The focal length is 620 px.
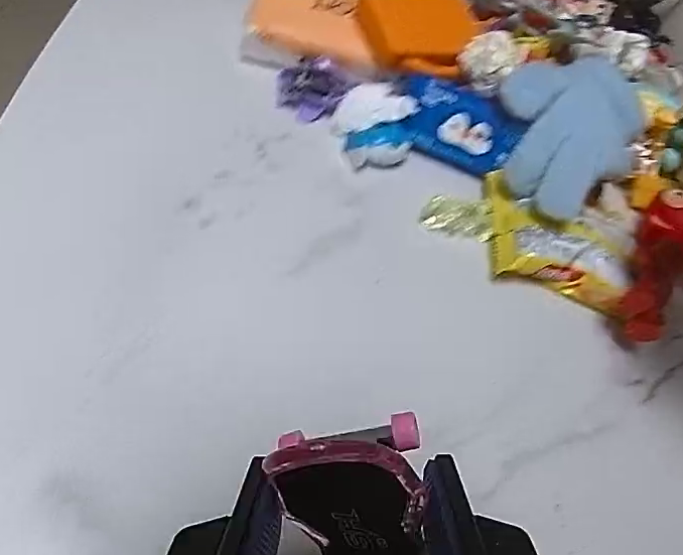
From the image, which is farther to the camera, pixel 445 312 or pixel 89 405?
pixel 445 312

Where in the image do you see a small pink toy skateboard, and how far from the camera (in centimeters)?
(367, 532), 12.4 centimeters

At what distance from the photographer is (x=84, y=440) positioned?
0.219 m

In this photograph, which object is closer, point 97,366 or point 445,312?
point 97,366

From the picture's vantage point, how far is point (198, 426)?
0.235 m

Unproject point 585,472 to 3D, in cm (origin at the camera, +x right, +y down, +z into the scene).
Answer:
(11.5, 9.0, 26.5)

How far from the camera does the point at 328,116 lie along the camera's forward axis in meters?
0.380

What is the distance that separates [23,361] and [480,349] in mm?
209

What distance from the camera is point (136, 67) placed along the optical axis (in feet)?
1.213

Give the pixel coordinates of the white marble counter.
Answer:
(110, 300)

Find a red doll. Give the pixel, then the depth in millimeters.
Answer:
(664, 259), 323 millimeters

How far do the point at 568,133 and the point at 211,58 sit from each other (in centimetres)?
23.3

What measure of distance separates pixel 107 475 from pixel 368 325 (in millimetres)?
135

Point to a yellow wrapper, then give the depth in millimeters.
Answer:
(563, 254), 319 millimeters

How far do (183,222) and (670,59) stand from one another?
54.0cm

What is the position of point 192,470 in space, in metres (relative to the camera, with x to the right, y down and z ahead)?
(-0.057, 0.073, 0.223)

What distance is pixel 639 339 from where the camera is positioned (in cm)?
30.7

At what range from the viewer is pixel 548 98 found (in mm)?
336

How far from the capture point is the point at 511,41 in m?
0.360

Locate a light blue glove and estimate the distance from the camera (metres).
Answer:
(571,128), 0.328 metres

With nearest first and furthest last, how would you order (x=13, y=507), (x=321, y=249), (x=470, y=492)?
(x=13, y=507)
(x=470, y=492)
(x=321, y=249)

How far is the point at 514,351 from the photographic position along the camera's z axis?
0.300 metres
